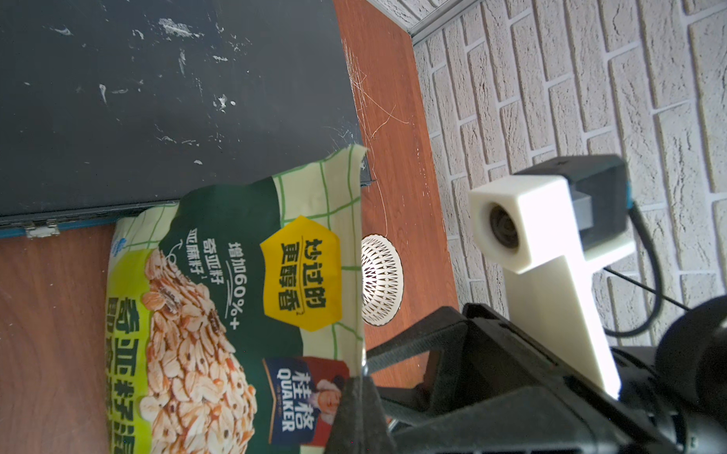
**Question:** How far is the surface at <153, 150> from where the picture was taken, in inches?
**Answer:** Approx. 7.8 inches

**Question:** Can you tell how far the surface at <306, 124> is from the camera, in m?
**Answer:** Approx. 0.316 meters

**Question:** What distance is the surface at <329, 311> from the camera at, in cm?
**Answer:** Approx. 10.4 centimeters

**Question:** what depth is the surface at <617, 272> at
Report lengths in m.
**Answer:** Approx. 0.502 meters

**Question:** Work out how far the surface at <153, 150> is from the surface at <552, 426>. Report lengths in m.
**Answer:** Approx. 0.273 meters

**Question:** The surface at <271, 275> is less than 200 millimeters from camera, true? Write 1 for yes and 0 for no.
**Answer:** 1

